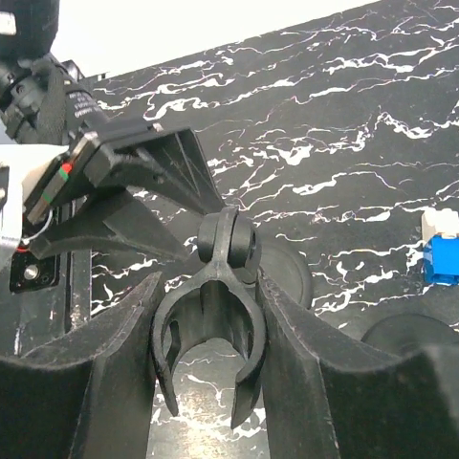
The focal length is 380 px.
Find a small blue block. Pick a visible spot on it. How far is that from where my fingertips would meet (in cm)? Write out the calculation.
Where the fingertips would meet: at (209, 283), depth ≈ 14.9 cm
Small blue block: at (446, 255), depth ≈ 36.8 cm
Forward = object depth - fingertip depth = 36.8 - 14.9 = 21.9 cm
Right of the fingertips ≈ 23.2 cm
Down from the fingertips ≈ 0.3 cm
Straight-line distance = sqrt(forward^2 + right^2 + down^2) = sqrt(21.9^2 + 23.2^2 + 0.3^2) = 31.9 cm
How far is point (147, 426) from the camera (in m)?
0.10
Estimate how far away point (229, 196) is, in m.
0.49
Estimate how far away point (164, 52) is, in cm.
62.1
